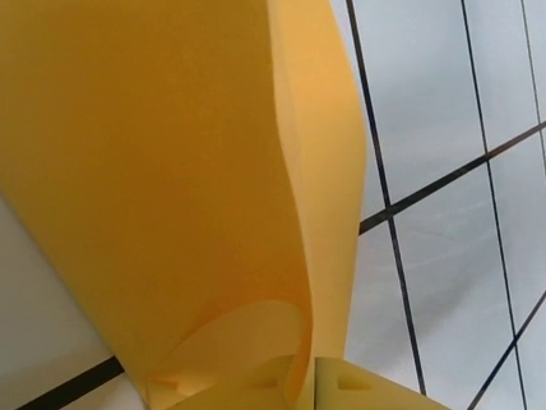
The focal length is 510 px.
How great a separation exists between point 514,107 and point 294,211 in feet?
0.677

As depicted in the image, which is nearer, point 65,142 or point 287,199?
point 65,142

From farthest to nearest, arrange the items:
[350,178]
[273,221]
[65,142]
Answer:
[350,178]
[273,221]
[65,142]

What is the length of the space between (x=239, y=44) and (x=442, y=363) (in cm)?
15.0

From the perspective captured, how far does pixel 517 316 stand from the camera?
0.267 m

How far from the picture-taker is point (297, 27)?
5.83 inches

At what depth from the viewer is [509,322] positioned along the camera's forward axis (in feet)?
0.847

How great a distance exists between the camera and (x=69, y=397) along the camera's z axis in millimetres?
94

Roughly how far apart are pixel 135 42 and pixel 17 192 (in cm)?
3.8

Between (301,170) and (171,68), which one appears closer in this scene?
(171,68)

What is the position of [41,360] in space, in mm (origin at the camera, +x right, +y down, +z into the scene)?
(-40, 27, 90)

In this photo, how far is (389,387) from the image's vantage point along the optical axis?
0.255 feet

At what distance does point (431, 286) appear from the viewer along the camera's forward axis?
7.76 inches

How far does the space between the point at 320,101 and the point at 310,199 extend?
0.100 feet

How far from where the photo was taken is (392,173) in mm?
179

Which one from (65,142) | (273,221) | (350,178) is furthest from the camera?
(350,178)

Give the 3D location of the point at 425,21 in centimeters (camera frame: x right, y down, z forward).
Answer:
(6.3, -7.6, 20.5)

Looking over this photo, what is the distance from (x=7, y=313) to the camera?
8.7 cm

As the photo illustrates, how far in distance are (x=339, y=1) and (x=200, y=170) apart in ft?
0.270

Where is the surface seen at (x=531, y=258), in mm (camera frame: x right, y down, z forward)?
(153, 32, 291)

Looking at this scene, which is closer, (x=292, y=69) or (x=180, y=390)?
(x=180, y=390)

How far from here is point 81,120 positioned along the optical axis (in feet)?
0.329

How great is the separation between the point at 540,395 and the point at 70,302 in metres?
0.291
